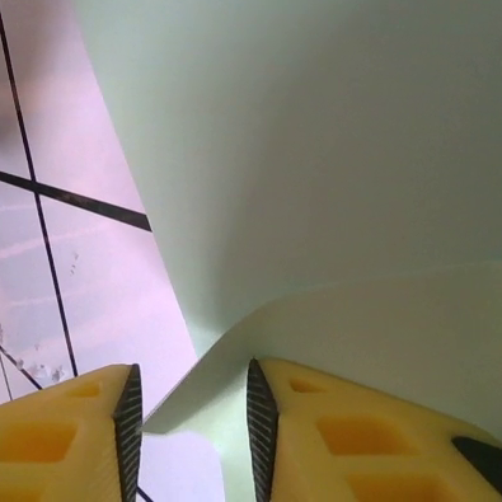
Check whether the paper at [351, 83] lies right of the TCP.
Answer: yep
